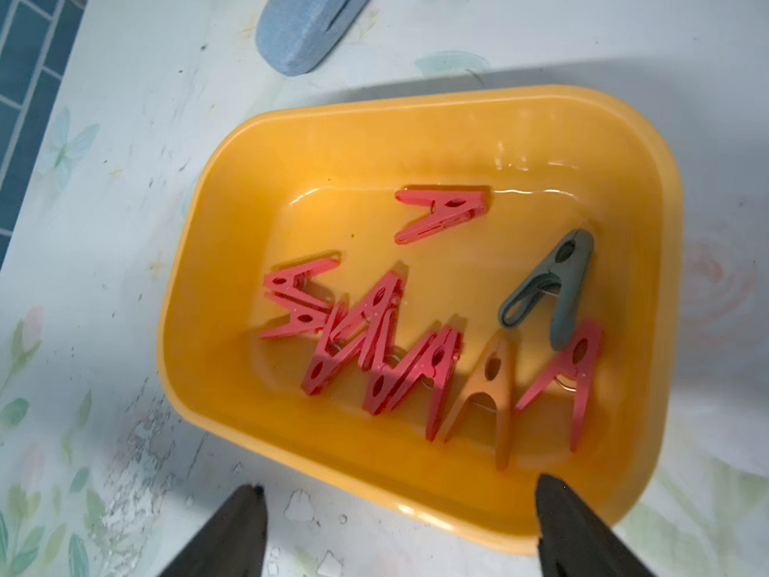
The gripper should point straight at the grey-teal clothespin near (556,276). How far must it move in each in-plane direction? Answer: Right: 8.0 centimeters, then up: 0.2 centimeters.
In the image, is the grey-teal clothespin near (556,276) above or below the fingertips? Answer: Above.
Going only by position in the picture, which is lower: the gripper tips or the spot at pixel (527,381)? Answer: The gripper tips.
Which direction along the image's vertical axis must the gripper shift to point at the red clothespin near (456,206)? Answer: Up.
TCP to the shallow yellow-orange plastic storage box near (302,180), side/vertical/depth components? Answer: Left: 6.3 centimeters, then up: 2.1 centimeters, then forward: 20.9 centimeters.
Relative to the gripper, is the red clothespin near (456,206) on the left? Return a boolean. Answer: False
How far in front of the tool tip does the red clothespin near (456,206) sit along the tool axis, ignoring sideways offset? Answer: About 16.2 centimeters.
